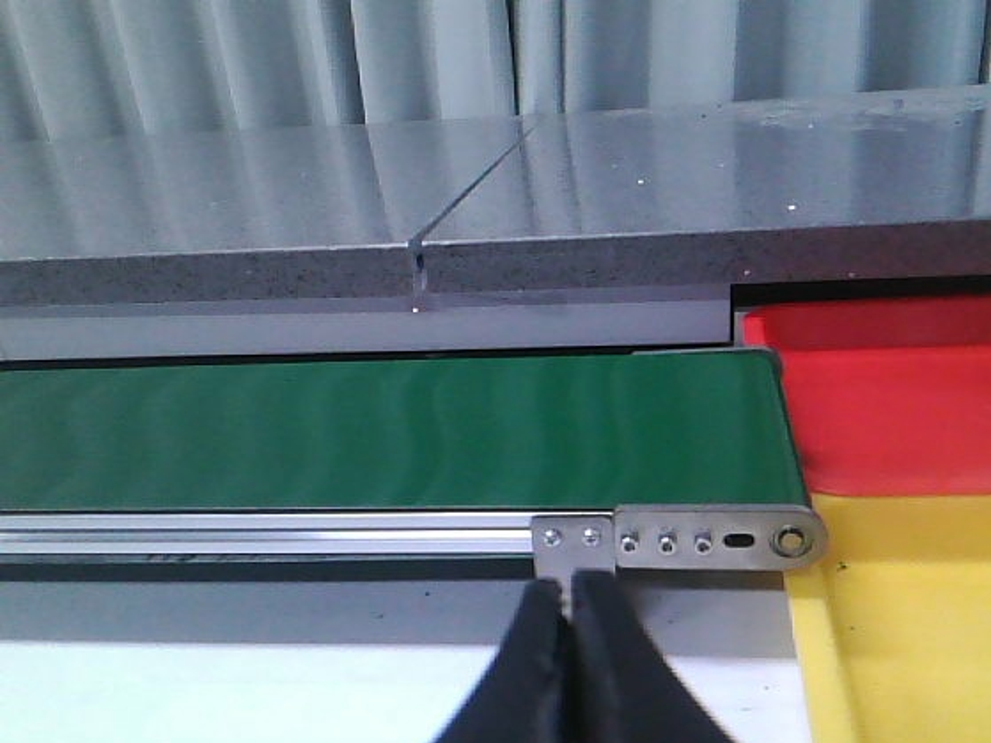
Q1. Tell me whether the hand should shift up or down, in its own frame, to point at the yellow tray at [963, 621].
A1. Down.

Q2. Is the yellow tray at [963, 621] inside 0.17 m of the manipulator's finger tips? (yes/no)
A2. No.

